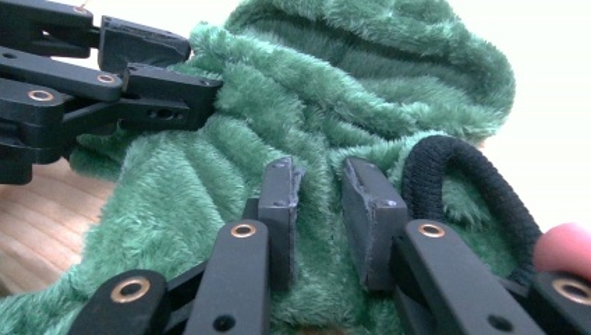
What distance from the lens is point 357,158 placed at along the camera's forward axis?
89 millimetres

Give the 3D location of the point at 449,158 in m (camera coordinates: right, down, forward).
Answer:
(0.042, -0.002, 0.082)

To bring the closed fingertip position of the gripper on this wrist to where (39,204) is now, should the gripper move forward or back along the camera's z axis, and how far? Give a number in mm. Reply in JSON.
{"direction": "forward", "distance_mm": 29}

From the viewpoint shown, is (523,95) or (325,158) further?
(523,95)

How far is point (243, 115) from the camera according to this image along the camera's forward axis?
11.9cm

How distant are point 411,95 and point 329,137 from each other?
0.103ft

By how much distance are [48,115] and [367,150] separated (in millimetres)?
87

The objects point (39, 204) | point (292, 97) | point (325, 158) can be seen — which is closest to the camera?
point (325, 158)

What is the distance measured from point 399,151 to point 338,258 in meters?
0.04

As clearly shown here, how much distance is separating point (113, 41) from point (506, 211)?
158 mm

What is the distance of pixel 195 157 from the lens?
0.12 m

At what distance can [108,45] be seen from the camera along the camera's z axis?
0.13m

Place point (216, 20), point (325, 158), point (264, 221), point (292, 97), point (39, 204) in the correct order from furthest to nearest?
point (216, 20) → point (39, 204) → point (292, 97) → point (325, 158) → point (264, 221)

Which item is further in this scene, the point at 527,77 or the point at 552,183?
the point at 527,77

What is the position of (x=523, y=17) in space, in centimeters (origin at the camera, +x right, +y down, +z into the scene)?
(10.8, -7.1, 14.2)

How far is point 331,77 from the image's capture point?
3.56 inches

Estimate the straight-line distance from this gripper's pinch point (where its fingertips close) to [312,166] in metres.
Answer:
0.02

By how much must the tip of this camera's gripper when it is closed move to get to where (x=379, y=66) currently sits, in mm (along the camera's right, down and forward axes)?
(23, -44, 1)

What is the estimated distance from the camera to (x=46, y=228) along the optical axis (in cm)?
13.4

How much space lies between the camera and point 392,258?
6.9 cm

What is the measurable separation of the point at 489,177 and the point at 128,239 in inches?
3.90

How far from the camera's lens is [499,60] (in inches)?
4.30

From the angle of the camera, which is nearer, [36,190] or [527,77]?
[527,77]

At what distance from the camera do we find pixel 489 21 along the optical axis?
14.5cm

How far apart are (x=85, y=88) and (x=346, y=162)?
0.265 feet

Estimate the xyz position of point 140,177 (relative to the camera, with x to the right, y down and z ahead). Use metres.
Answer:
(-0.049, 0.003, 0.096)

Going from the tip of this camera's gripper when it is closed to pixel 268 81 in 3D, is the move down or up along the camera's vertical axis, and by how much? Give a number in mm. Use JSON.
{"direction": "up", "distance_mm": 37}
